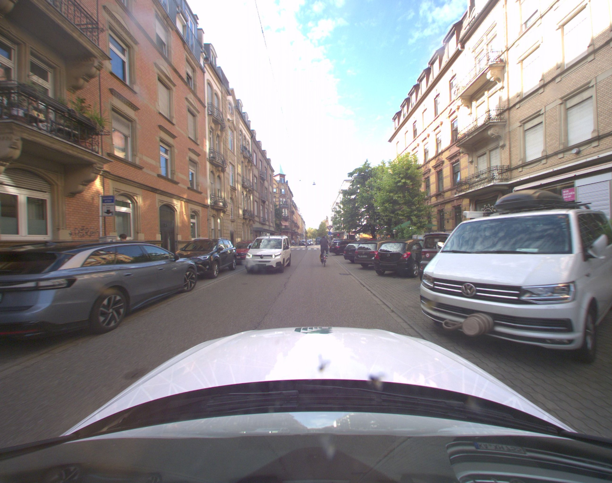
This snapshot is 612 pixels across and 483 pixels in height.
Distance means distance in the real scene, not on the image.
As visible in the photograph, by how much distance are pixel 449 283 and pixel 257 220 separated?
3121cm

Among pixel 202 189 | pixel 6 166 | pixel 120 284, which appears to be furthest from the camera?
pixel 202 189

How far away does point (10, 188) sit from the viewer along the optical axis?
242 inches

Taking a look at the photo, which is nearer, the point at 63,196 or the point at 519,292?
the point at 519,292

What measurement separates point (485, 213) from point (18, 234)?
39.5ft

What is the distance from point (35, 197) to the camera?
6.71 meters

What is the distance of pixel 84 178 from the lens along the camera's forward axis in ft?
24.0

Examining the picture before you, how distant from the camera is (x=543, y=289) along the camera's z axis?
107 inches

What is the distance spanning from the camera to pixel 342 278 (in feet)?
30.4

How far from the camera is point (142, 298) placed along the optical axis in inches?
188

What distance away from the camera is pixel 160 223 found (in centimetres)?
1210

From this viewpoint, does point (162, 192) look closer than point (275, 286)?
No

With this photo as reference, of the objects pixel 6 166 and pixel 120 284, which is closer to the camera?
pixel 120 284

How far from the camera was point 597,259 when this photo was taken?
11.2 ft

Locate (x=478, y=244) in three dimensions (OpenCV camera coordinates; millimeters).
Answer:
(3554, 88, 4848)

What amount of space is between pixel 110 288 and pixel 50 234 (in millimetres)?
5554

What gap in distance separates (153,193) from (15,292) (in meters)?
9.77

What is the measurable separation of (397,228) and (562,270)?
73.3 ft

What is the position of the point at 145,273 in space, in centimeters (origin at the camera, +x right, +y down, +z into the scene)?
(-349, 69, 484)

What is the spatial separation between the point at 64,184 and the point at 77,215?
1.03 metres

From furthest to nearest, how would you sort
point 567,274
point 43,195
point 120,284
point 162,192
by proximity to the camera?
point 162,192 → point 43,195 → point 120,284 → point 567,274

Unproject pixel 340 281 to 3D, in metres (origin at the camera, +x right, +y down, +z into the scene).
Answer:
(1.12, 1.54, 8.63)

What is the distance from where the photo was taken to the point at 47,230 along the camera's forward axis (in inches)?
280
